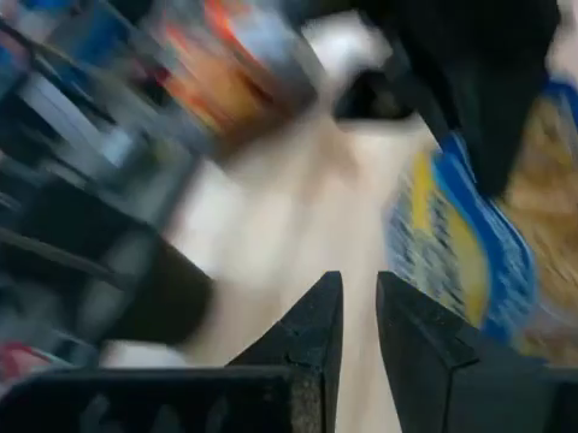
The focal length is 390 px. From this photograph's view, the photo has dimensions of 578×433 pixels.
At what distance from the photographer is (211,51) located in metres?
0.429

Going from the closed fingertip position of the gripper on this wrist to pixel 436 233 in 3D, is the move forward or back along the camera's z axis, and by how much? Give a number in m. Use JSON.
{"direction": "forward", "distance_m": 0.059}

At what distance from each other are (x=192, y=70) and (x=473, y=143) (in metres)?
0.359

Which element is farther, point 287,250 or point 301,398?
point 287,250

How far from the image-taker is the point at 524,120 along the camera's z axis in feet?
0.484

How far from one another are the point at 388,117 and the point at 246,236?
210 mm

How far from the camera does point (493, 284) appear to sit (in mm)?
156

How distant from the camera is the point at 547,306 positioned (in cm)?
14.9

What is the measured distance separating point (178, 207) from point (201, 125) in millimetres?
120

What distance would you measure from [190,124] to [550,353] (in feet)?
1.407

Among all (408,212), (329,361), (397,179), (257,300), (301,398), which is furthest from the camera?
(257,300)

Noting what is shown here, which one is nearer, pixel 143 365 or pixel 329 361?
pixel 329 361

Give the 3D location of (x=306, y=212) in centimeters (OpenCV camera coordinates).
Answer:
(1.7, -0.4, 37.2)

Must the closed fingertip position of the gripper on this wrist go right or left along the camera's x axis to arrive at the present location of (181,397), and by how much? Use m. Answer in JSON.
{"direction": "left", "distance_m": 0.030}

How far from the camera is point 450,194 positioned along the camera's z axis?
16.1cm

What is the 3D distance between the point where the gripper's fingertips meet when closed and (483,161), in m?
0.081

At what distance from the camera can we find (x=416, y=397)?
0.231 ft

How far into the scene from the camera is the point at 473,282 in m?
0.160

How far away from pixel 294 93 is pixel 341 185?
0.500 ft

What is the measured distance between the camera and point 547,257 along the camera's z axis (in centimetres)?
15.0

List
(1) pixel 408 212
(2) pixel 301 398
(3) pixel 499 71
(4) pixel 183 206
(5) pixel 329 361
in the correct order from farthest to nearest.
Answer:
(4) pixel 183 206
(1) pixel 408 212
(3) pixel 499 71
(5) pixel 329 361
(2) pixel 301 398

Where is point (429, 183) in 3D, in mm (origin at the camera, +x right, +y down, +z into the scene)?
(62, -15, 167)

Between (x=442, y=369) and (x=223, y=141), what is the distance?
1.518ft

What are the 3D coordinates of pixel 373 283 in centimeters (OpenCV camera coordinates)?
(6.4, 5.0, 28.6)

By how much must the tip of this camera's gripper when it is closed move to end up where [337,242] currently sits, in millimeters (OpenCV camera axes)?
(22, 2, 220)

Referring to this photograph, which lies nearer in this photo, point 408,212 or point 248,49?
point 408,212

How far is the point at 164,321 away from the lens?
0.363m
